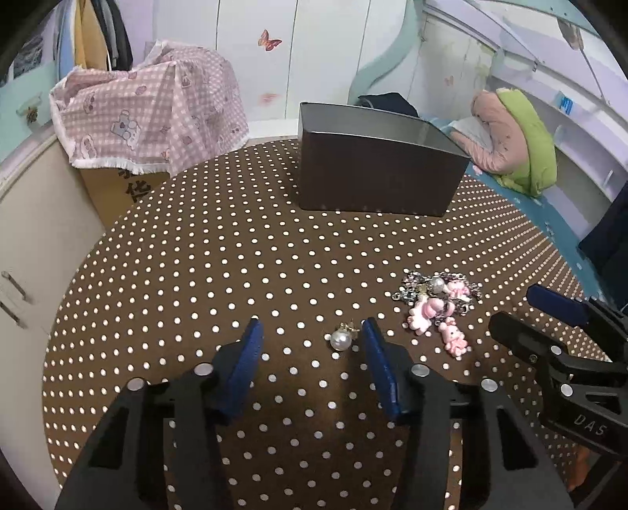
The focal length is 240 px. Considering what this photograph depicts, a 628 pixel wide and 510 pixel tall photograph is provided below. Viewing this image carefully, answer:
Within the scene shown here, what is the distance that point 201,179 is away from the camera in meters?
0.22

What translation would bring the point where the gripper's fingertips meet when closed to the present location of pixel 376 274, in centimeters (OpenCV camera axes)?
(4.2, -2.7, 3.0)

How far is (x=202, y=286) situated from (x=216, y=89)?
3.103 ft

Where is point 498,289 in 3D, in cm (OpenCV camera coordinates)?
(15.4, 2.3, 16.1)

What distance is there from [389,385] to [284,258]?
0.365 ft

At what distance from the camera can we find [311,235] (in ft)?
0.58

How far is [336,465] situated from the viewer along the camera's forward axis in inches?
3.32

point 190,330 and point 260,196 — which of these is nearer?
point 190,330

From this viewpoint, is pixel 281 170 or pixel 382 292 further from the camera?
pixel 281 170

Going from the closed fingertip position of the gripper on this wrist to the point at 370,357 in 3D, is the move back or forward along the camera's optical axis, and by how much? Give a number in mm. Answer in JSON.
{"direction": "back", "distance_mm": 34}

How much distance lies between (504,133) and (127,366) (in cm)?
155.2

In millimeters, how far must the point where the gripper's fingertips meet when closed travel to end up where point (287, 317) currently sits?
16

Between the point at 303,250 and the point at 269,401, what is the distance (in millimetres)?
101

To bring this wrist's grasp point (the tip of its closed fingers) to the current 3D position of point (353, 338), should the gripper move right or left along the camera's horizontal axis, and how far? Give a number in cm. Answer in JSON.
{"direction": "right", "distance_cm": 2.1}

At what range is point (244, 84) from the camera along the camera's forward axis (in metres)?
1.02

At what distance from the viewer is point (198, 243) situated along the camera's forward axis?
16.4 centimetres

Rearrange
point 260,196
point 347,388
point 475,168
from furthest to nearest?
1. point 475,168
2. point 260,196
3. point 347,388

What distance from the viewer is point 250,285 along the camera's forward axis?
5.74 inches

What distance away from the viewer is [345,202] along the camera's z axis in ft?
0.63

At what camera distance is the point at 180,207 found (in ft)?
0.62

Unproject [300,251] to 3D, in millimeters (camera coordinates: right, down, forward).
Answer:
(-10, -8, 167)

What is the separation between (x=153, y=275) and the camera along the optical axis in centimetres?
14.1

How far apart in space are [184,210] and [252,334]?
145mm

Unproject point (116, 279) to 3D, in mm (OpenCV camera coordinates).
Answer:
(-147, 12, 135)

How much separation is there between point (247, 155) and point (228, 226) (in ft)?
0.42

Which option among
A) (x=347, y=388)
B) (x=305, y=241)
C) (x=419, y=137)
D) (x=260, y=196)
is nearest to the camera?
(x=347, y=388)

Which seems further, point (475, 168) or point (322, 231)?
point (475, 168)
